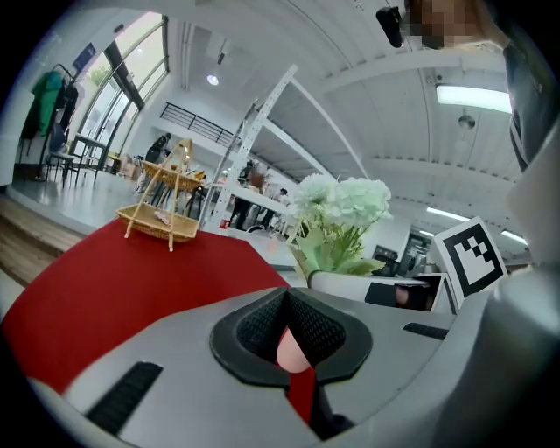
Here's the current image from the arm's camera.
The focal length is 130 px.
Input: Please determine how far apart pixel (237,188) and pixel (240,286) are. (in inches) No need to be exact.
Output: My estimate is 21 in.
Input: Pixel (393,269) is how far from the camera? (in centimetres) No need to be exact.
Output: 192 cm, roughly.
